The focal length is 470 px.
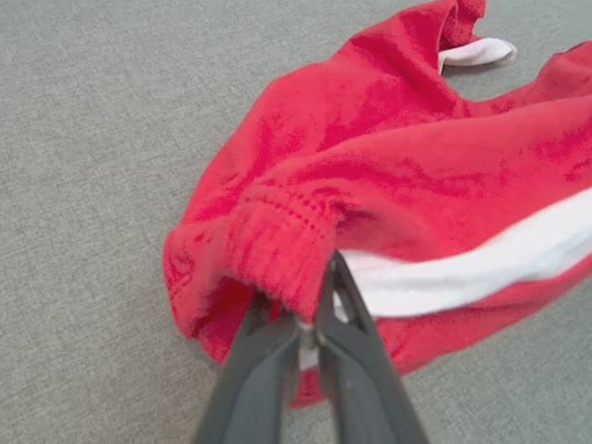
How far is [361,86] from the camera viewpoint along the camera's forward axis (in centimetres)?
26.5

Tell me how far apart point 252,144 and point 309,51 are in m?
0.133

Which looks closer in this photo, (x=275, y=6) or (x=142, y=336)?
(x=142, y=336)

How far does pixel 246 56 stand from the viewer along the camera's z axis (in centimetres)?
30.7

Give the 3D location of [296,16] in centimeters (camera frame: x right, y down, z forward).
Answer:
(0.1, -15.1, 34.0)

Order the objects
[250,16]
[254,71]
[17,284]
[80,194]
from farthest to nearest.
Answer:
[250,16] > [254,71] > [80,194] > [17,284]

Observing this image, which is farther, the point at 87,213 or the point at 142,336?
the point at 87,213

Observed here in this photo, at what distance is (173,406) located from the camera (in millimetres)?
200

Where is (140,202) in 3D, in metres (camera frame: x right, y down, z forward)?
(-0.078, -0.010, 0.240)

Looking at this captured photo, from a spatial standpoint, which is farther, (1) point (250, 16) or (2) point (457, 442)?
(1) point (250, 16)

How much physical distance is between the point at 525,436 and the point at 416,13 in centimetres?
23.8

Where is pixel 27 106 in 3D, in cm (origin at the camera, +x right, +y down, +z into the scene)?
(-14.8, -6.4, 26.2)

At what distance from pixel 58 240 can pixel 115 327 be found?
5.1 cm

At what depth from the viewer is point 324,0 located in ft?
1.178

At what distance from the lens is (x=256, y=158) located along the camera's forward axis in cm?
21.9

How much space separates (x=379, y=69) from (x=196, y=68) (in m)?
0.114

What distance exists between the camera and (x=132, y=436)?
19.3 centimetres

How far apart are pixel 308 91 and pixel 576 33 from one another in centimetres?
30.8

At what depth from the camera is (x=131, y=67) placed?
28.8cm

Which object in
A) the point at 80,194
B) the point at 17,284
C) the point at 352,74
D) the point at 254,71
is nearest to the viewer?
the point at 17,284

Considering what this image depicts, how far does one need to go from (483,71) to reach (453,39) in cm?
5.1

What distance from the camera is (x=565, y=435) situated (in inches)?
9.08

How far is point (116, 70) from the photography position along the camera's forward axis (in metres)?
0.285
